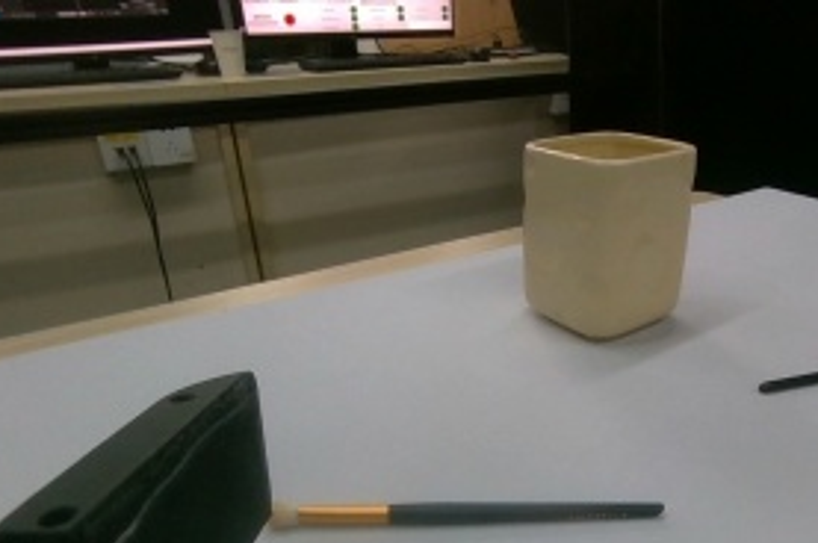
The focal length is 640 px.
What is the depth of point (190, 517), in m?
0.07
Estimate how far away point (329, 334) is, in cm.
41.1
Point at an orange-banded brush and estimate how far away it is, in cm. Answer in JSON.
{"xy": [465, 517], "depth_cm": 25.6}
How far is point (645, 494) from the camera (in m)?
0.27
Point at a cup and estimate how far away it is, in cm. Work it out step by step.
Pixel: (609, 234)
Edges: (524, 234), (686, 234)
Size in pixels = 686 - 524 = 162 px
Actual size ≈ 9.9 cm
Distance from the camera = focal length × actual size / size in pixels = 640 × 9.9 / 162 = 39.1 cm
